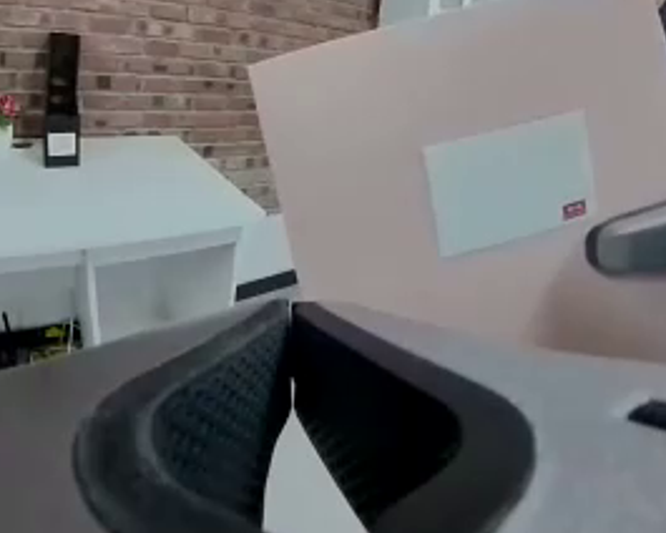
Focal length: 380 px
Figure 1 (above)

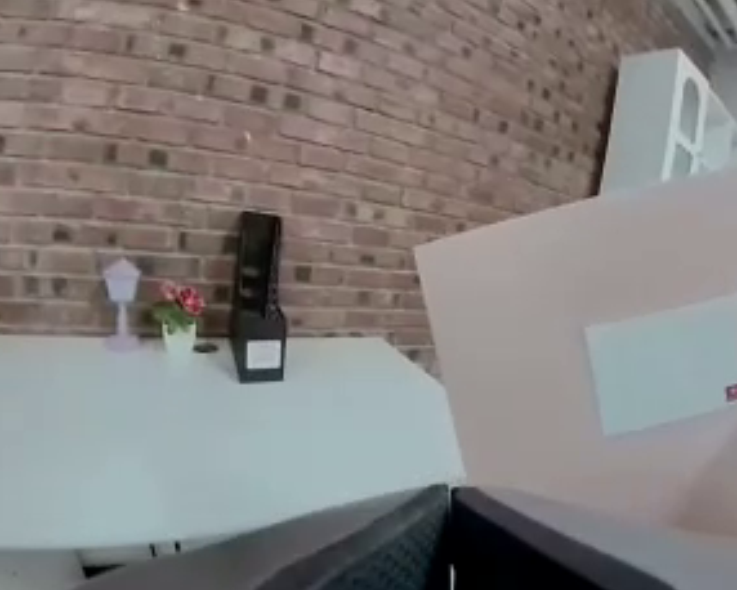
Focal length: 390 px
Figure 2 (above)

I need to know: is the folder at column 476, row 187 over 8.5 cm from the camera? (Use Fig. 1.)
Yes.
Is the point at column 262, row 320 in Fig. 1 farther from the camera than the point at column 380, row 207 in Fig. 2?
No.
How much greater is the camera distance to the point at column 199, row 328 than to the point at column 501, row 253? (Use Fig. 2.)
74.0 cm.
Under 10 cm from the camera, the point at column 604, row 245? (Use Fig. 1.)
No.
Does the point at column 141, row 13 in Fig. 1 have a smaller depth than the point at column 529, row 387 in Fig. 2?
No.
